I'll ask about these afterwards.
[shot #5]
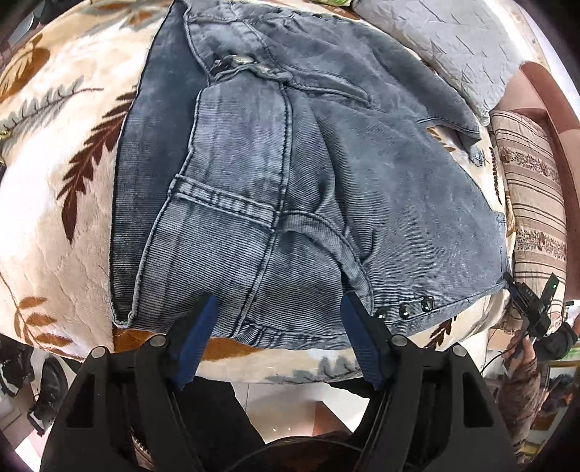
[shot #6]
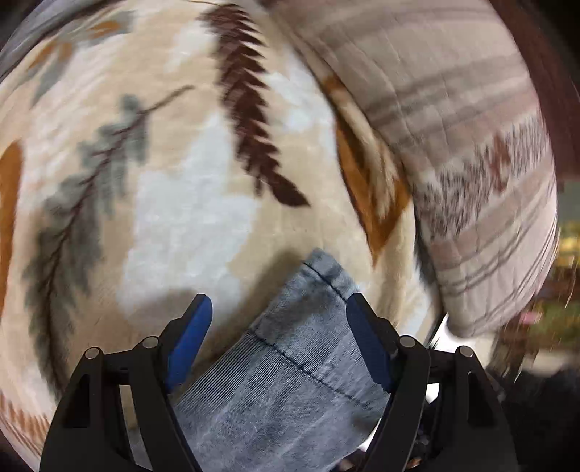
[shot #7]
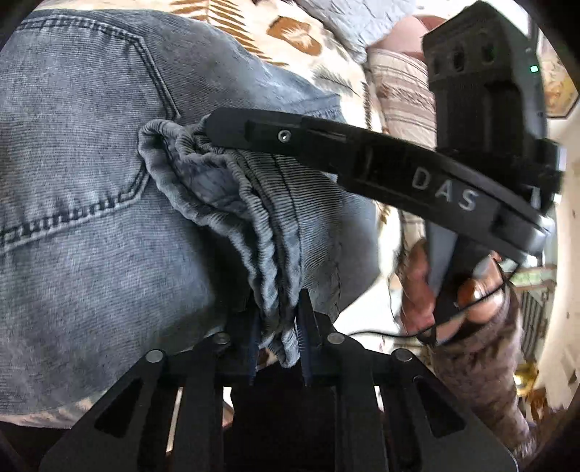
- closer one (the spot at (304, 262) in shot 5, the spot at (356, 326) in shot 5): The spot at (356, 326) in shot 5.
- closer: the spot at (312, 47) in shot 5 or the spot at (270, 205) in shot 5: The spot at (270, 205) in shot 5.
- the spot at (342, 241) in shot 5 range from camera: 12 cm.
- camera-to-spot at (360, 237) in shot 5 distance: 14 cm.
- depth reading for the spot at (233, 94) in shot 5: 13 cm.
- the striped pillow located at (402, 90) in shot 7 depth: 47 cm.
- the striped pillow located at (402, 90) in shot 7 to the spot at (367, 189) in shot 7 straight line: 65 cm.
